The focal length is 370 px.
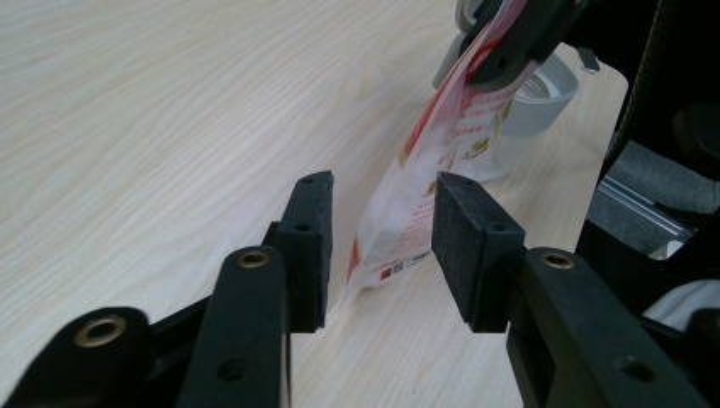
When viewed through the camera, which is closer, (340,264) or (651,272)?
(340,264)

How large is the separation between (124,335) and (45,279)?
242 millimetres

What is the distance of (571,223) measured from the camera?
334 millimetres

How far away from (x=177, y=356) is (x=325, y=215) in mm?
44

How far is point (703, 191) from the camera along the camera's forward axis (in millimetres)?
1339

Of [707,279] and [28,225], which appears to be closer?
[28,225]

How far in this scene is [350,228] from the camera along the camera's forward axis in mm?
292

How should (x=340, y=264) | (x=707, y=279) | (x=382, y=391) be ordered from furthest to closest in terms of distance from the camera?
(x=707, y=279) → (x=340, y=264) → (x=382, y=391)

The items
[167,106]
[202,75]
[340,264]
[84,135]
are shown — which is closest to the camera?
[340,264]

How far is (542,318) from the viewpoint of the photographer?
0.214ft

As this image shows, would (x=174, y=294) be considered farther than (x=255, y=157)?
No

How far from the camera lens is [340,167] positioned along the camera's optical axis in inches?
12.69

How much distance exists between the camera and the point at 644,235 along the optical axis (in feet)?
3.847

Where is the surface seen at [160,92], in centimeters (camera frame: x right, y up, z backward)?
(-18.0, 10.1, -33.1)

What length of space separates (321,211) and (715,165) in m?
0.406

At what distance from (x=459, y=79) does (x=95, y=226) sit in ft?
0.862

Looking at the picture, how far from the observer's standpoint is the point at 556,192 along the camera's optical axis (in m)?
0.351

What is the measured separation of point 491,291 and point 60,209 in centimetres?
29.9

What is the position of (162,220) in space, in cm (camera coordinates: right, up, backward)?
(-14.4, -1.2, -26.8)

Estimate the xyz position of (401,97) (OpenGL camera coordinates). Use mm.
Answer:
(44, 111, -385)

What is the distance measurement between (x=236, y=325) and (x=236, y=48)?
0.384 metres

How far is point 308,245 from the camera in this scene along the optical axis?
0.080 meters

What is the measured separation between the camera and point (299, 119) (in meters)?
0.343
